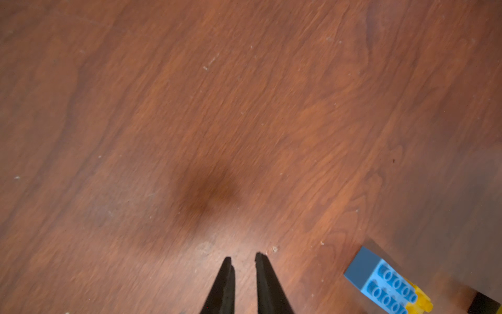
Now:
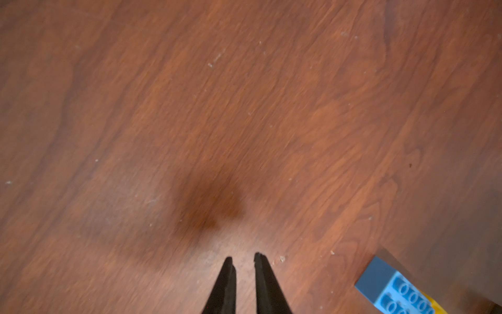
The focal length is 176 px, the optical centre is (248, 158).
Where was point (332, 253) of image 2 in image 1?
[322, 243]
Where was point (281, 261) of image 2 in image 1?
[274, 251]
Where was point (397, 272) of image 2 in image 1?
[382, 260]
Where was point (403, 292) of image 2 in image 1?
[387, 278]
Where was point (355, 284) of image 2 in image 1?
[344, 273]
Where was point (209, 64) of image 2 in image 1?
[204, 67]
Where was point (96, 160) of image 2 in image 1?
[99, 156]
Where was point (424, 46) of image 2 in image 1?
[404, 50]
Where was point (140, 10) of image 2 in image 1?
[140, 18]
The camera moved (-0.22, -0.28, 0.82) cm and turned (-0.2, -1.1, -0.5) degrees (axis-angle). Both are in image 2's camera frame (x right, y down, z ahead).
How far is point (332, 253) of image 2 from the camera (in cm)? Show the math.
Match in image 1: (322, 243)
Lens distortion: small, but non-square pixels can throw off triangulation
Depth by eye: about 14.0 cm
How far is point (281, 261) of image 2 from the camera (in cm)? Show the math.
Match in image 1: (274, 251)
Lens distortion: small, but non-square pixels can throw off triangulation
Depth by eye: about 12.7 cm
